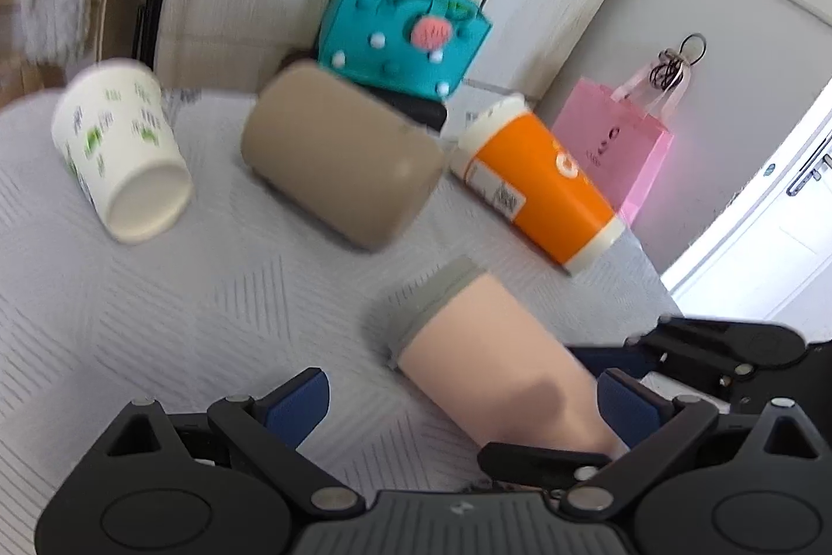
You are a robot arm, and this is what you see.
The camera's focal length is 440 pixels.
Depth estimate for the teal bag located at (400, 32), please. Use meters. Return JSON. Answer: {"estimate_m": 0.684}
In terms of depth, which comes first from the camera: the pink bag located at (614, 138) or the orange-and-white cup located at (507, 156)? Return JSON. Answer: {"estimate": "orange-and-white cup"}
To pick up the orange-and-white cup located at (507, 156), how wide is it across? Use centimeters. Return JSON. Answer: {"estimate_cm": 6.9}
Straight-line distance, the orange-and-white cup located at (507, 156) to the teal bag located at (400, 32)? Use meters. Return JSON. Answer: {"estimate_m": 0.525}
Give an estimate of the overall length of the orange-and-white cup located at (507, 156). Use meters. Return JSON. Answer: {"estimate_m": 0.135}
